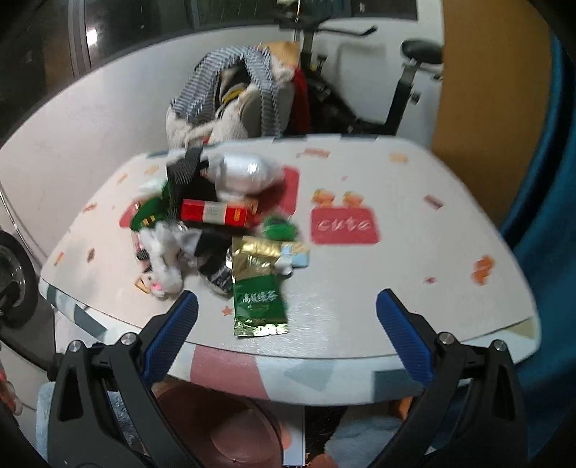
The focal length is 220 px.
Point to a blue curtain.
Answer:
(540, 180)

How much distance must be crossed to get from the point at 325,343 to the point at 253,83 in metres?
0.836

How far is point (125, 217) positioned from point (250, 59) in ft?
2.472

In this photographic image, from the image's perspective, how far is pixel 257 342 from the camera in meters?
0.198

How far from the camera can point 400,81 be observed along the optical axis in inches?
26.06

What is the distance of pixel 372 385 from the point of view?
0.157 m

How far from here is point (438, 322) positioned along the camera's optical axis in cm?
18.2

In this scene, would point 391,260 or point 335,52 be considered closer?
point 391,260

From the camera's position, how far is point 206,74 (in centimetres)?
73.8

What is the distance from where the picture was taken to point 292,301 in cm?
22.9

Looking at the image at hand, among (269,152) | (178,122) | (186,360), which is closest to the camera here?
(186,360)

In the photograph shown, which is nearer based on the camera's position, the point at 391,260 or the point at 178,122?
the point at 391,260

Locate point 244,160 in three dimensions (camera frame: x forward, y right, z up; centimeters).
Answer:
(30.9, -6.3, 10.2)

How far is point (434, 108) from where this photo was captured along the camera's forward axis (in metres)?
0.786

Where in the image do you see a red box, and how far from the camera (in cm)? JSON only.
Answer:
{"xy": [216, 213], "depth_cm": 26.3}

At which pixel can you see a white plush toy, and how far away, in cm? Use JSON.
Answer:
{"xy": [164, 259], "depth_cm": 24.4}

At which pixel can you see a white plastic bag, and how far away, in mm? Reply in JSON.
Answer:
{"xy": [245, 173], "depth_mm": 299}

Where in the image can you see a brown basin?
(230,436)

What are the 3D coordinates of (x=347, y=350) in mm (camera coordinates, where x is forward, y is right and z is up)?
(184, 56, -113)

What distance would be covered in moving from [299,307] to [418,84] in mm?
1167

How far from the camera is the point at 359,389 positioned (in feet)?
0.516

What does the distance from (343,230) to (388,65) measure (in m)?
1.127

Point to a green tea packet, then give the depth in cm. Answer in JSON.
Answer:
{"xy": [258, 306], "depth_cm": 21.2}
